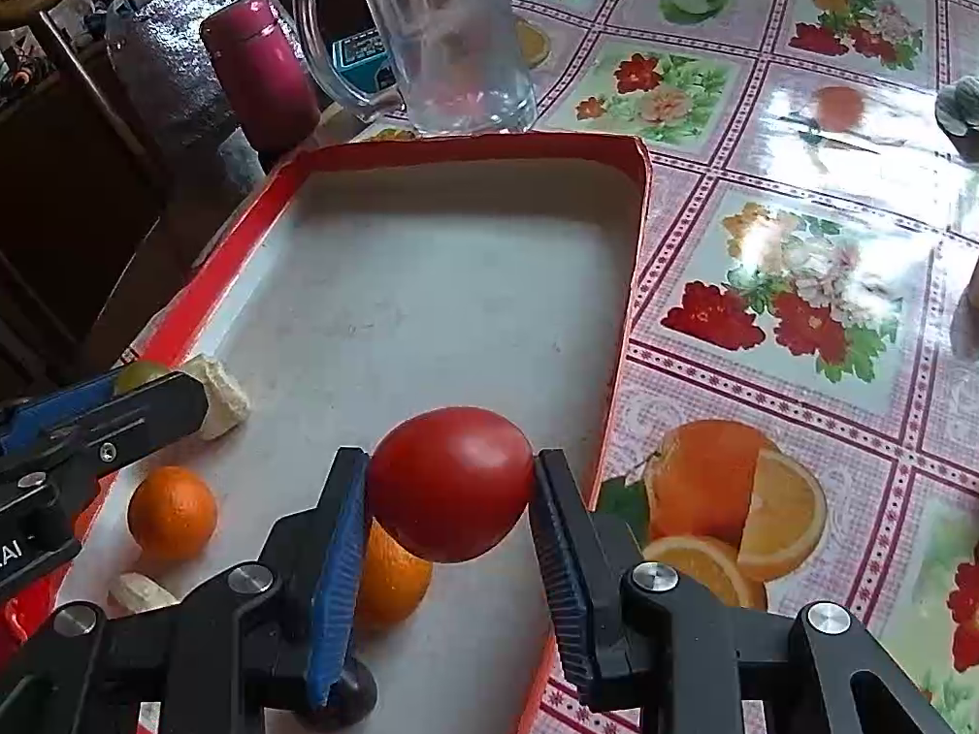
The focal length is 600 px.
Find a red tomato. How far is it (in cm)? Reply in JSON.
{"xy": [449, 482], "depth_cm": 10.7}
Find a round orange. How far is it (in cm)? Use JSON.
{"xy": [175, 508], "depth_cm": 19.4}
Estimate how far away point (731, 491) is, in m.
0.17
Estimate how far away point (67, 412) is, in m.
0.16
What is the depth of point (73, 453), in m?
0.12
